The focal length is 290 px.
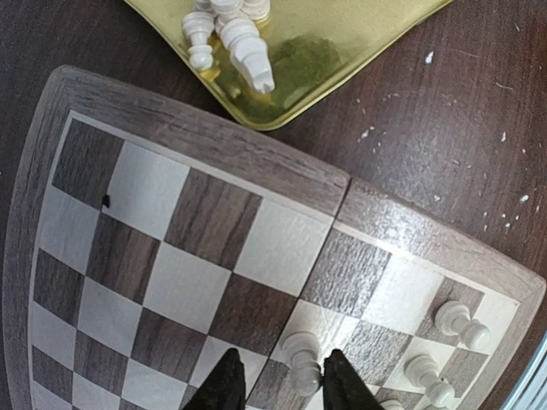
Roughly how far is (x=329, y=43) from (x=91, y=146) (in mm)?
118

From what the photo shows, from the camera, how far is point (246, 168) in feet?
0.338

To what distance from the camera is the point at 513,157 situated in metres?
0.133

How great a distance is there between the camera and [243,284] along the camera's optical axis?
0.108 m

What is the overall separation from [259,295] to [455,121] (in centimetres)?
13.2

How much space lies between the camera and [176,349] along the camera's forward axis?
0.359 ft

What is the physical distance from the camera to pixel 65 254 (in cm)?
10.2

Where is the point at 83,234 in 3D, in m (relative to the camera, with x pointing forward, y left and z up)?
(0.102, 0.084, -0.009)

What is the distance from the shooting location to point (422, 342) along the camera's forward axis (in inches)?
4.50

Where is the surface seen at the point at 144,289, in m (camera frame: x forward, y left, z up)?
(0.106, 0.056, -0.031)

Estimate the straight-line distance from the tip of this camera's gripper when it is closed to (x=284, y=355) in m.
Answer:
0.019

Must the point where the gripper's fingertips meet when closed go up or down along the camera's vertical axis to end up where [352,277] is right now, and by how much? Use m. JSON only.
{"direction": "up", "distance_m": 0.028}

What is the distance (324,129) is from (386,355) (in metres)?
0.108

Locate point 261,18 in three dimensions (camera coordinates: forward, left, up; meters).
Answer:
(0.121, 0.010, 0.097)

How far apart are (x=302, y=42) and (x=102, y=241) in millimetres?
128

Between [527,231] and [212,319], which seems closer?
[212,319]

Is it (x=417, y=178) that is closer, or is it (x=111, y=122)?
(x=111, y=122)

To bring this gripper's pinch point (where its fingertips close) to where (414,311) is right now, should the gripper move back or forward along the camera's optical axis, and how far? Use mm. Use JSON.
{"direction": "forward", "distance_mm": 19}

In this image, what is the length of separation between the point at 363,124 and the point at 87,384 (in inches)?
7.70

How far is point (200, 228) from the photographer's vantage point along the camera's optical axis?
104 mm

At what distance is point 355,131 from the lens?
13.0 centimetres

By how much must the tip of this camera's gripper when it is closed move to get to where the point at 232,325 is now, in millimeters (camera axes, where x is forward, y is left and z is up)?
(16, 21, 7)

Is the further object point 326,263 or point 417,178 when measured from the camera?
point 417,178

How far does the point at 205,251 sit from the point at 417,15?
0.536 ft

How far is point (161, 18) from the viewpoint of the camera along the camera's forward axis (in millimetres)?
118
